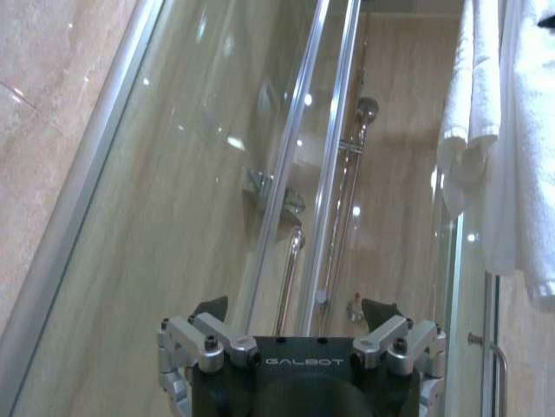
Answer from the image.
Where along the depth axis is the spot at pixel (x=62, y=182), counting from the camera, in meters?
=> 0.481 meters
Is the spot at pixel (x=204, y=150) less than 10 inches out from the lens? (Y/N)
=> N
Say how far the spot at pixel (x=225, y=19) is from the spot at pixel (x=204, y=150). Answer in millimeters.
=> 326 millimeters
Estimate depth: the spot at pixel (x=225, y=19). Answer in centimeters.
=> 88.6 centimeters
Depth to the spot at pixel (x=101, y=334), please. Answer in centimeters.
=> 56.6 centimeters
